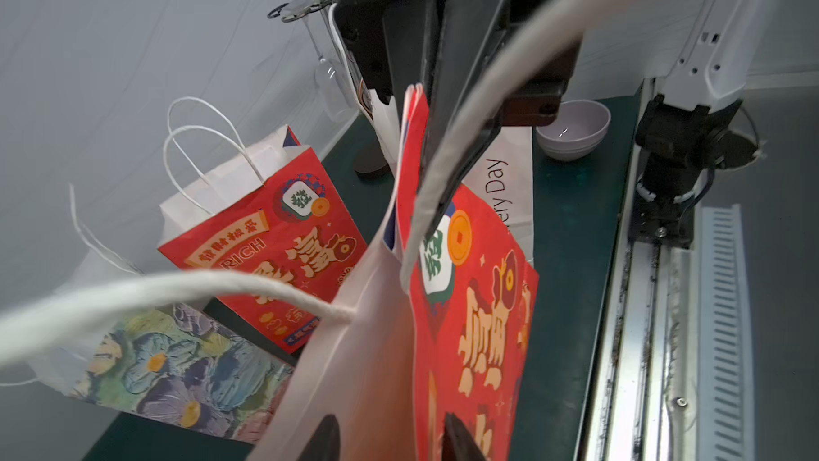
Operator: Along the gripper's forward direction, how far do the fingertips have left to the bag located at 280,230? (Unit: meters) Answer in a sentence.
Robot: Along the tool axis, the bag located at 280,230 sits beyond the tool tip by 0.308 m.
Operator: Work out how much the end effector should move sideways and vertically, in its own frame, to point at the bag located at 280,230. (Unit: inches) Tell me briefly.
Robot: Go 5.7 in left and 2.2 in down.
